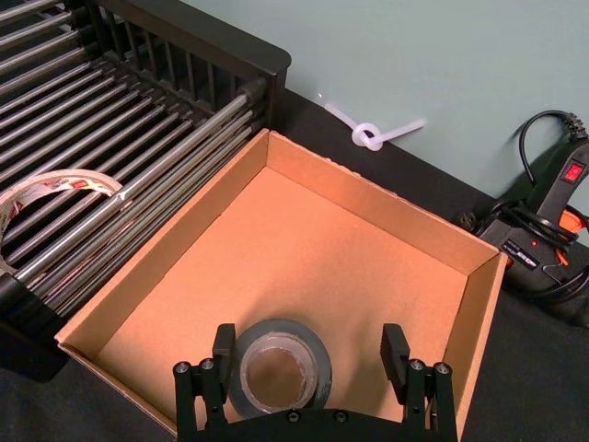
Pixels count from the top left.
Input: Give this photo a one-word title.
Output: Workspace
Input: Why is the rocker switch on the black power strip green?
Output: It's red, not green.
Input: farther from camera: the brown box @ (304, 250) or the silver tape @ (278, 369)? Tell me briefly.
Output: The brown box sits farther back.
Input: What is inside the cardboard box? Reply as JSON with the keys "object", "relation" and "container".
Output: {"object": "roll of tape", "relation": "in", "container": "cardboard box"}
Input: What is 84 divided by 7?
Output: It's 12.
